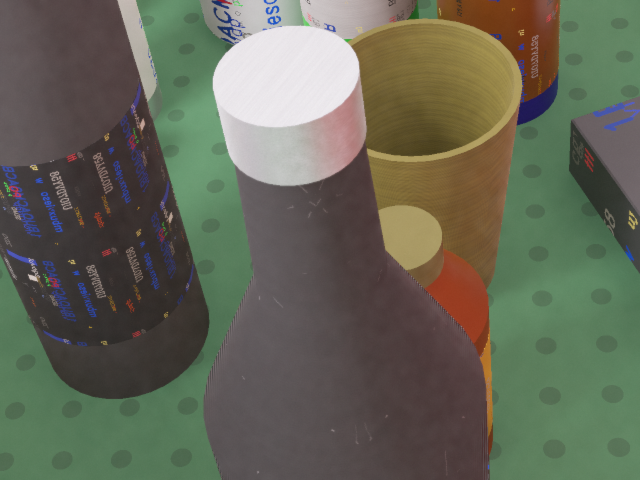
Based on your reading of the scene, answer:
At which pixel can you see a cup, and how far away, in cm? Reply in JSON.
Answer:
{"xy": [442, 111], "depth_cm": 59.4}

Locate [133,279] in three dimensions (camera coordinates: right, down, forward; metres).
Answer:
(-0.075, 0.016, 0.543)

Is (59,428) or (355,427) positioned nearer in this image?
(355,427)

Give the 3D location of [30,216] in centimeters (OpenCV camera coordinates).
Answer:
(-10.8, -0.9, 50.4)

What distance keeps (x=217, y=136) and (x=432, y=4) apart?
14.6 cm

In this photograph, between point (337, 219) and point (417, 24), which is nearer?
point (337, 219)

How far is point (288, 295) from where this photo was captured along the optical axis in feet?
1.004

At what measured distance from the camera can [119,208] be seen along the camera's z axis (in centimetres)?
51.4

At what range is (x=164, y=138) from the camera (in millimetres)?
700

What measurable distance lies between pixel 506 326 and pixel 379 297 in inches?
11.46

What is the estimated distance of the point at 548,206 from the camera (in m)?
0.640

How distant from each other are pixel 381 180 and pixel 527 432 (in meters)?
0.125

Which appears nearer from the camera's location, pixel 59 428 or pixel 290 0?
pixel 59 428

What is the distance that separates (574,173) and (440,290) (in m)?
0.194

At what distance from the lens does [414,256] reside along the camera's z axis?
46.3 centimetres

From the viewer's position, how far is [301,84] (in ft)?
0.890

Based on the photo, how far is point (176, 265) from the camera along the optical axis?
0.564m

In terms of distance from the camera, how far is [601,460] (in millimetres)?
548
